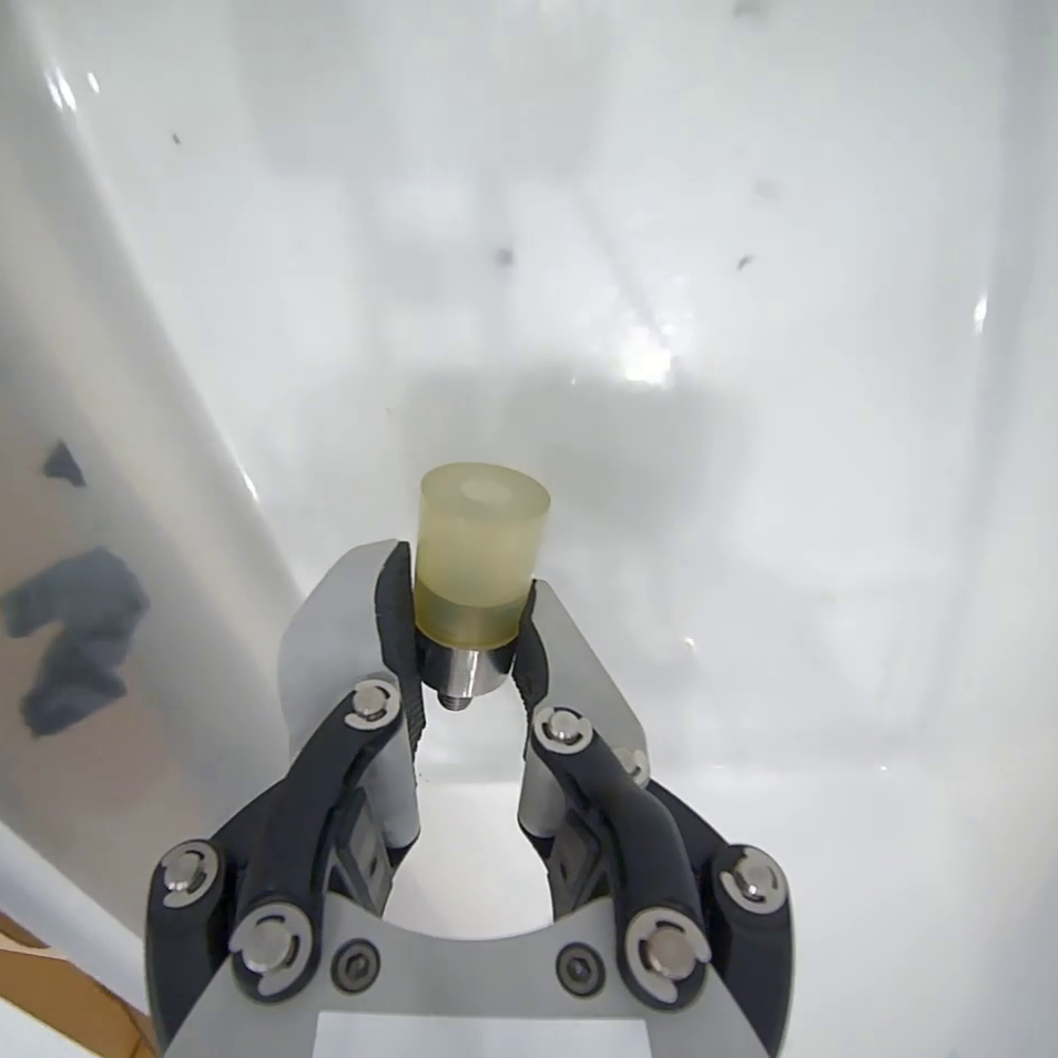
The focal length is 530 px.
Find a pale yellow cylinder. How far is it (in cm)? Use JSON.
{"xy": [480, 514], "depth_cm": 10.1}
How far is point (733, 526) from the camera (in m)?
0.129
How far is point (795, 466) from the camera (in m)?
0.118
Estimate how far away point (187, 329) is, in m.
0.123
